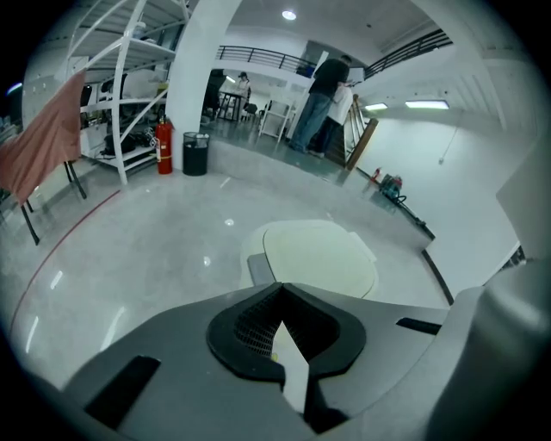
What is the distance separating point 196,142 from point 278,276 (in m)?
1.20

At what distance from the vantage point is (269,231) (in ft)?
0.77

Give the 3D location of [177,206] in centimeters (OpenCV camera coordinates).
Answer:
(-61.5, -8.6, 68.3)

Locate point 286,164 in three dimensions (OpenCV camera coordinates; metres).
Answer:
(0.070, -0.470, 1.054)

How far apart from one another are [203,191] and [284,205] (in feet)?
2.08

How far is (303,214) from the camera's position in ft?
3.50

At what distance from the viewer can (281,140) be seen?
219.0cm

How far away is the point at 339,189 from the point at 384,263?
79.2 cm

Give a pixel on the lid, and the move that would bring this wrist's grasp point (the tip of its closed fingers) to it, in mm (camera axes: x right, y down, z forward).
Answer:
(318,257), offset (67, 16, 118)

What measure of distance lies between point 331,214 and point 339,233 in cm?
101.6

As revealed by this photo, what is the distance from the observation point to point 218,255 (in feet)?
1.83

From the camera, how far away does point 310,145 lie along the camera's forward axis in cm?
224.0

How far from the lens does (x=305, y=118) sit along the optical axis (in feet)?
5.40

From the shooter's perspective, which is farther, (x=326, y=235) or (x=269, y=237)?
(x=326, y=235)

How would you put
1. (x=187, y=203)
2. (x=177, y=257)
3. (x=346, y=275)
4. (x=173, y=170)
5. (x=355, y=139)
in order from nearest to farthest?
(x=346, y=275) < (x=177, y=257) < (x=187, y=203) < (x=173, y=170) < (x=355, y=139)

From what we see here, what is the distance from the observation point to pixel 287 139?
2.40 metres

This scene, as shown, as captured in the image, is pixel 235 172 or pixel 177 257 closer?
pixel 177 257

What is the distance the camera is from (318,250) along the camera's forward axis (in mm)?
240
